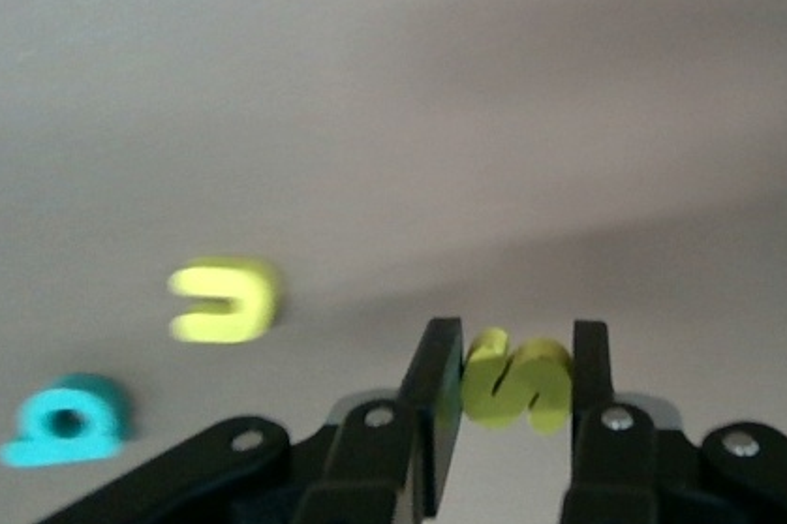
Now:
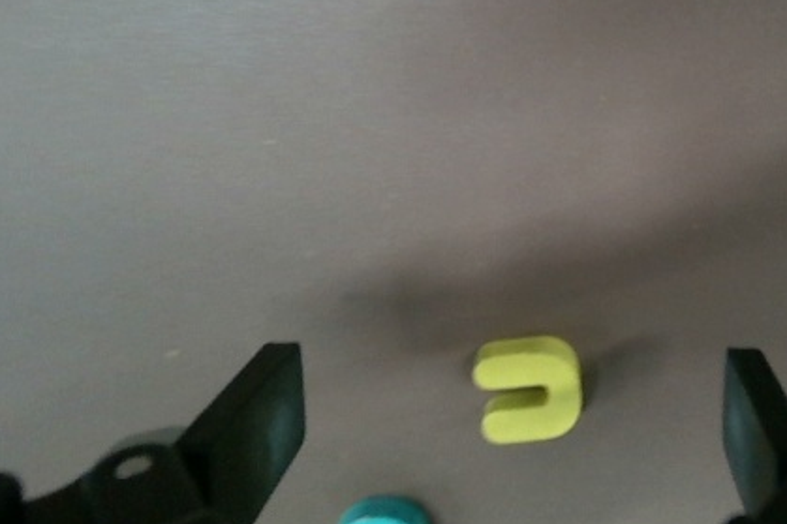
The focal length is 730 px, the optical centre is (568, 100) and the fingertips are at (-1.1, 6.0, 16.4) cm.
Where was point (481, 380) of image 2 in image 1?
[184, 285]
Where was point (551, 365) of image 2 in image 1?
[249, 281]
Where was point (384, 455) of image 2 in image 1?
[93, 338]
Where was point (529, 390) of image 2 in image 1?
[225, 300]
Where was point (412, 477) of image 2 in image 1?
[117, 361]
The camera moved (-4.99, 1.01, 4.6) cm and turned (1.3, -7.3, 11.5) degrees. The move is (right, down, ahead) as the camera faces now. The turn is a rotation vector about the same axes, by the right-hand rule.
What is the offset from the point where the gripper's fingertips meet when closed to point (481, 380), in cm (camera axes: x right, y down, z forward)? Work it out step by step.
Same point in image 1: (184, 285)
Lens distortion: small
Corrected for the turn = (184, 285) rotated by (-1.3, 7.3, -11.5) degrees = (336, 353)
Disparity in x = 336 − 481 = -145 px
Pixels from centre = 336 − 568 = -232 px
Depth = (focal length × move right − pixels from centre × move ahead) / disparity = (730 × (-4.99) − (-232) × 4.6) / (-145) = (-3642.7 − (-1067.2)) / (-145) = -2575.5 / (-145) = 17.8 cm
Right of the camera = (x − centre x) × depth / focal length = (481 − 568) × 17.8 / 730 = -2.1 cm
Down from the camera = (y − centre y) × depth / focal length = (380 − 100) × 17.8 / 730 = 6.8 cm
From the fingertips = (right, down, depth) − fingertips = (-2.1, 6.8, 17.8) − (-1.1, 6.0, 16.4) = (-1.0, 0.8, 1.4) cm
Is that point where the fingertips would close? maybe
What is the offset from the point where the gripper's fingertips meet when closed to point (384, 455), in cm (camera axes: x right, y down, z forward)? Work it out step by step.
Same point in image 1: (93, 338)
Lens distortion: small
Corrected for the turn = (93, 338) rotated by (-1.3, 7.3, -11.5) degrees = (266, 416)
Disparity in x = 266 − 384 = -118 px
Pixels from centre = 266 − 568 = -302 px
Depth = (focal length × move right − pixels from centre × move ahead) / disparity = (730 × (-4.99) − (-302) × 4.6) / (-118) = (-3642.7 − (-1389.2)) / (-118) = -2253.5 / (-118) = 19.1 cm
Right of the camera = (x − centre x) × depth / focal length = (384 − 568) × 19.1 / 730 = -4.8 cm
Down from the camera = (y − centre y) × depth / focal length = (455 − 100) × 19.1 / 730 = 9.3 cm
From the fingertips = (right, down, depth) − fingertips = (-4.8, 9.3, 19.1) − (-1.1, 6.0, 16.4) = (-3.7, 3.3, 2.7) cm
Is that point where the fingertips would close? no
